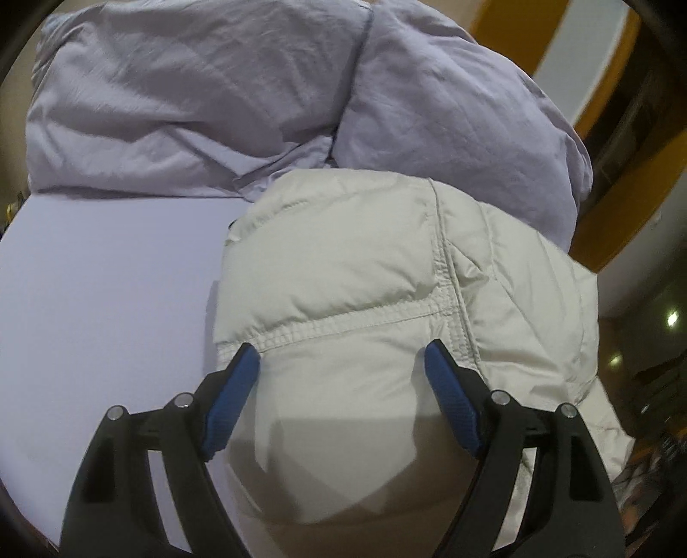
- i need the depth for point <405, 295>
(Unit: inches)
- About 4.6 inches.
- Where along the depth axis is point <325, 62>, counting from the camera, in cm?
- It's 25.3 centimeters away.
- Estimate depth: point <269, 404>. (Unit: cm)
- Somewhere near 10.4 centimeters.
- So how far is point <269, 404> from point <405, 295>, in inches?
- Somewhere around 3.1 inches.
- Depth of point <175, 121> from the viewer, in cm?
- Roughly 24.4 centimeters from the viewpoint.
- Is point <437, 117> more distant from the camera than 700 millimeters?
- no
